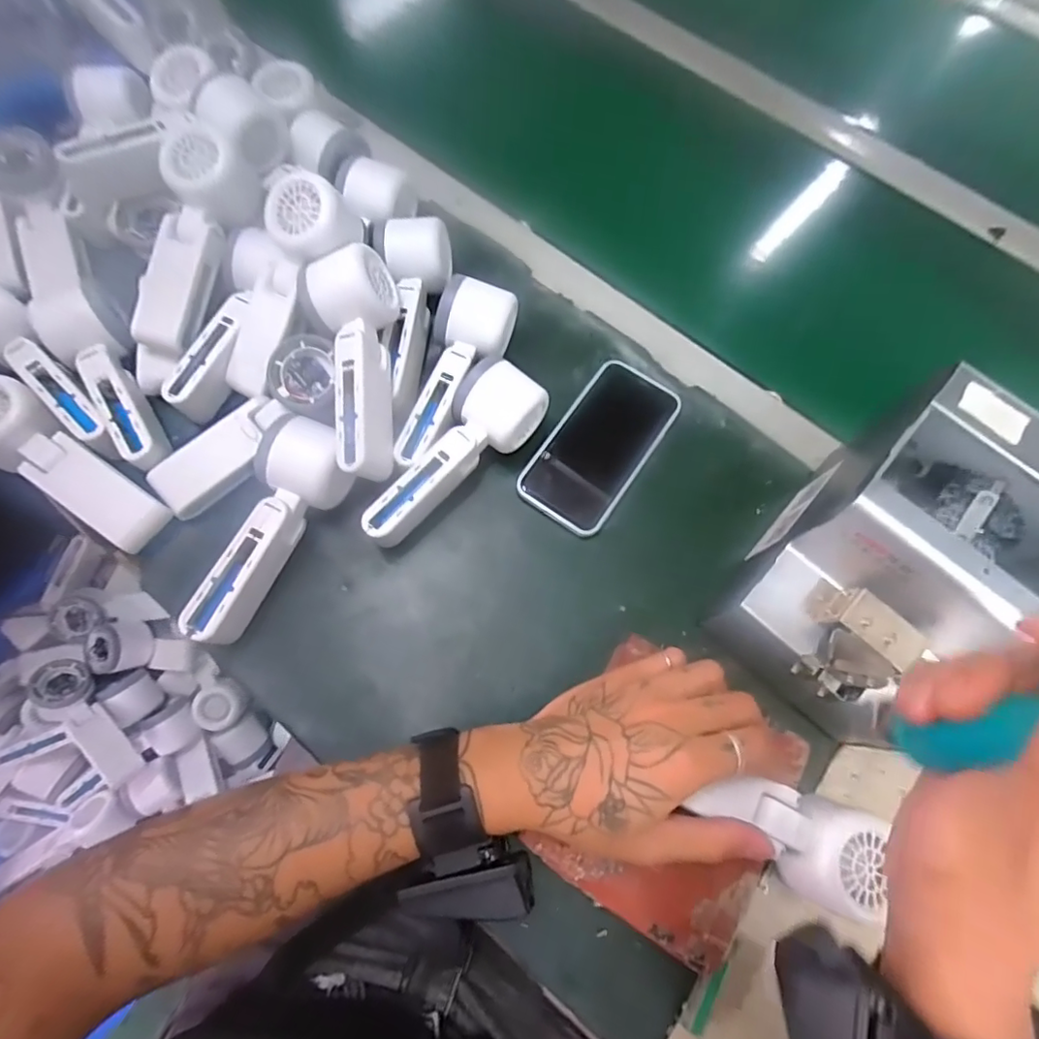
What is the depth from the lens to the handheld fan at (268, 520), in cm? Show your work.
Opposite edges: (310, 418), (229, 645)
Physical size across the view ≈ 16.5 cm
Apparent size = sqrt((310 - 229)^2 + (645 - 418)^2) = 241 px
Focal length ≈ 560 px
Depth = focal length * physical size / apparent size = 560 * 16.5 / 241 = 38.3 cm
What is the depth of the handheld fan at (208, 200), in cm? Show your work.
Opposite edges: (216, 127), (179, 354)
Physical size across the view ≈ 17.4 cm
Apparent size = sqrt((216 - 179)^2 + (354 - 127)^2) = 230 px
Depth = focal length * physical size / apparent size = 560 * 17.4 / 230 = 42.4 cm
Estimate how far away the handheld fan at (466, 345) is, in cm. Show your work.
Opposite edges: (469, 276), (405, 468)
Physical size across the view ≈ 15.3 cm
Apparent size = sqrt((469 - 405)^2 + (468 - 276)^2) = 202 px
Depth = focal length * physical size / apparent size = 560 * 15.3 / 202 = 42.4 cm
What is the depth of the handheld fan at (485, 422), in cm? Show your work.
Opposite edges: (517, 368), (382, 548)
Physical size across the view ≈ 16.9 cm
Apparent size = sqrt((517 - 382)^2 + (548 - 368)^2) = 225 px
Depth = focal length * physical size / apparent size = 560 * 16.9 / 225 = 42.1 cm
